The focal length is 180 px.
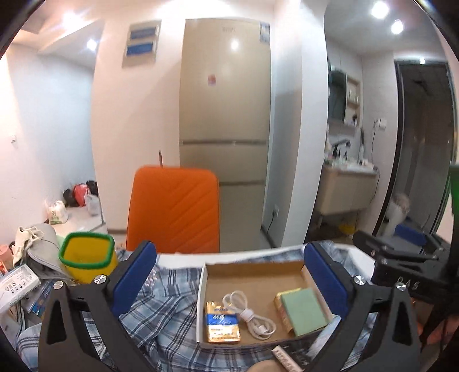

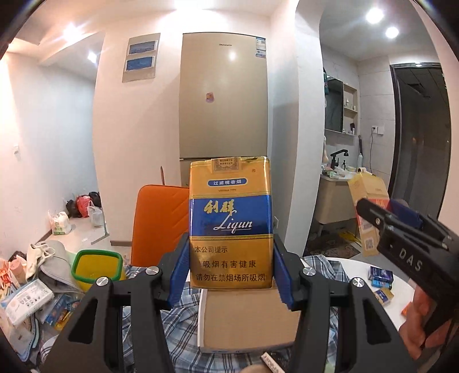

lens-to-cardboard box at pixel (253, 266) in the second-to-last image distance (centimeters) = 35.8
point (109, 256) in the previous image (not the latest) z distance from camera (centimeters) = 27.8
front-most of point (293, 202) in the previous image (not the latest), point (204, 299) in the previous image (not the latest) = point (204, 299) in the previous image (not the latest)
